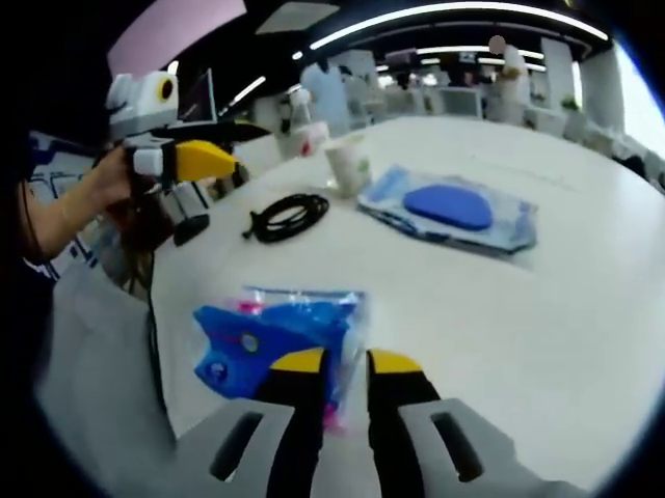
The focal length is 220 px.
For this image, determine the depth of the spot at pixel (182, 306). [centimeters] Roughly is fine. 22 centimetres
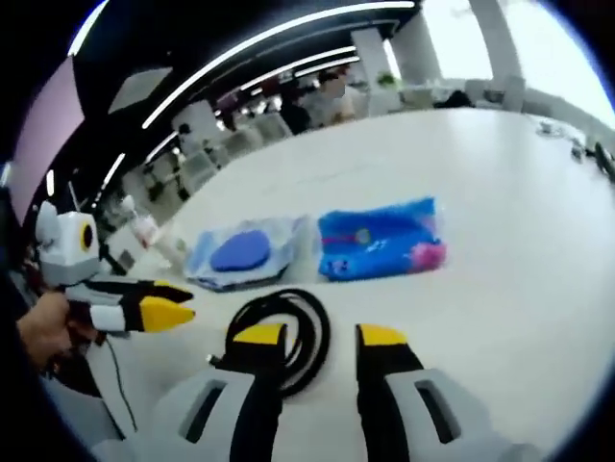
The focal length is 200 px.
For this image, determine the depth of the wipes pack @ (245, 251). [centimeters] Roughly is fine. 28 centimetres
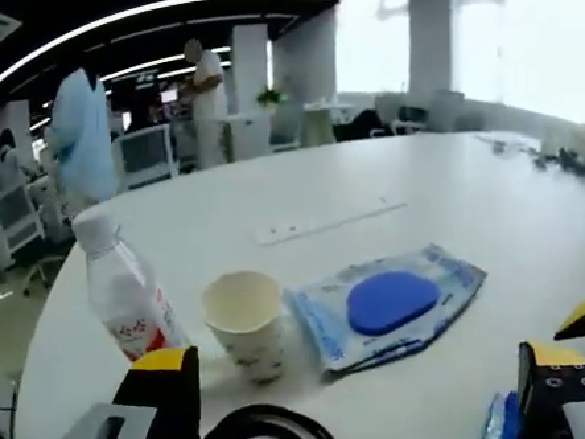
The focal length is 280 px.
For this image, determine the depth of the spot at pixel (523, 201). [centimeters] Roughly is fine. 47 centimetres
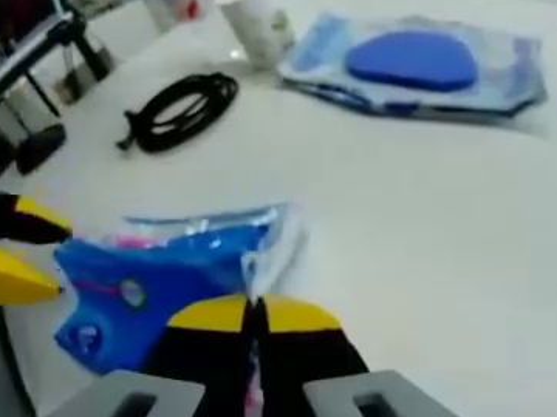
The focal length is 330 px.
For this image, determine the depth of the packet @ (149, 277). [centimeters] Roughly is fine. 15 centimetres
